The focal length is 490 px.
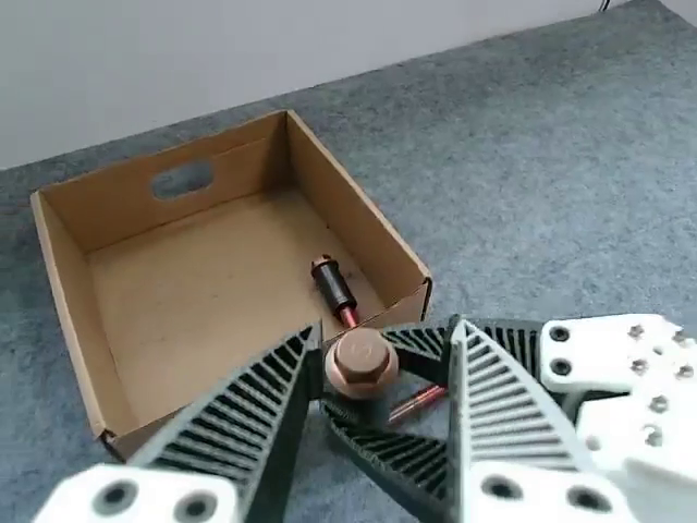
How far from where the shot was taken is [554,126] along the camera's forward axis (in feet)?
1.488

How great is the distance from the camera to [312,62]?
0.479 metres

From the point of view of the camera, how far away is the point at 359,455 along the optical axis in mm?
129

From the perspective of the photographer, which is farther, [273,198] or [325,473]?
[273,198]

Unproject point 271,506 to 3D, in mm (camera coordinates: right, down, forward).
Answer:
(-12, 44, 86)

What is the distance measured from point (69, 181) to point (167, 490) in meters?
0.288

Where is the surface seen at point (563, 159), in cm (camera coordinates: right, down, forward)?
(19.2, -8.2, 42.6)

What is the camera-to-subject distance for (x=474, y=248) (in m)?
0.363

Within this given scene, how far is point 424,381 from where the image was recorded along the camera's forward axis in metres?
0.298

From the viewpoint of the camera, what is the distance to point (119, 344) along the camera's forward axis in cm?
30.5

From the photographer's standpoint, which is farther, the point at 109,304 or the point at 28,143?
the point at 28,143

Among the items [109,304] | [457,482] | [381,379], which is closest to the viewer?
[457,482]

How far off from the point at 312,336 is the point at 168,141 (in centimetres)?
37.0

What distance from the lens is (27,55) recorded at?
372 millimetres

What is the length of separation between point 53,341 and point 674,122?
21.42 inches

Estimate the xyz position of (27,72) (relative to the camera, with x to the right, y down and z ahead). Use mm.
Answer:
(-240, -141, 380)

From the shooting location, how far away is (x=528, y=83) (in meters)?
0.497

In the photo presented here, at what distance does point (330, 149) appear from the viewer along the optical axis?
42.8 centimetres

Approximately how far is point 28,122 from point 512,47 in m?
0.476

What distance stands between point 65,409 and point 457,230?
284mm

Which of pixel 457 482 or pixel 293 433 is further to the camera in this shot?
pixel 293 433

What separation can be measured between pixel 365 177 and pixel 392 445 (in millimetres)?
301

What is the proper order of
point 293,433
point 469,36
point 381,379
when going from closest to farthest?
point 293,433 < point 381,379 < point 469,36
